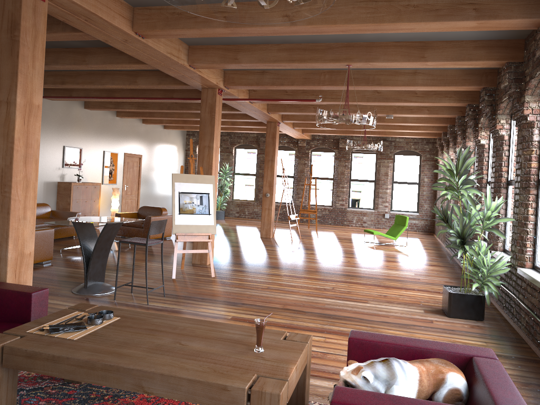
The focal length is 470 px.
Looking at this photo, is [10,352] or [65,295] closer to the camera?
[10,352]

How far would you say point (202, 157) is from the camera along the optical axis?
8.16 m

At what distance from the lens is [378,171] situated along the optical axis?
1645 cm

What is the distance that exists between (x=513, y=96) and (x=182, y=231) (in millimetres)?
4857

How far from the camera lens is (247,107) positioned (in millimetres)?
10146

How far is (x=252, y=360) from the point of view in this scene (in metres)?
2.56

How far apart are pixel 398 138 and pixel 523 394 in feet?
43.4

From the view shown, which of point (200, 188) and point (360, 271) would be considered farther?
point (360, 271)

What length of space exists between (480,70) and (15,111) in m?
6.25

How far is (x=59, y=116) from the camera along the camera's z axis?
11291 mm

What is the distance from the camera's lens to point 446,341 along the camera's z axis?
15.6 feet

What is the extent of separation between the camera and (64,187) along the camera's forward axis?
11299 mm

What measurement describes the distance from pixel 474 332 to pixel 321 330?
172 centimetres

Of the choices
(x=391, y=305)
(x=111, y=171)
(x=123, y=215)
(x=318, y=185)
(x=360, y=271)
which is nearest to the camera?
(x=391, y=305)

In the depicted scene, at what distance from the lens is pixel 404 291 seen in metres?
6.97

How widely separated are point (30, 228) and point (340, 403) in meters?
3.19

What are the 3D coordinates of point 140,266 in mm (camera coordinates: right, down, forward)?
(-2133, 1411, 7695)

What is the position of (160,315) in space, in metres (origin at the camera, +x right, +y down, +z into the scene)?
(-0.77, 0.95, 3.29)

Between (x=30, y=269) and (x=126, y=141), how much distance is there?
1051 centimetres

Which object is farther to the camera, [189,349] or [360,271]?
[360,271]

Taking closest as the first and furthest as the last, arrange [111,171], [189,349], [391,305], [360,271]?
[189,349] < [391,305] < [360,271] < [111,171]

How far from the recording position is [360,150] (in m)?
10.8

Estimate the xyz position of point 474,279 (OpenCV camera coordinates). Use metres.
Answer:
(2.51, 1.22, 5.75)
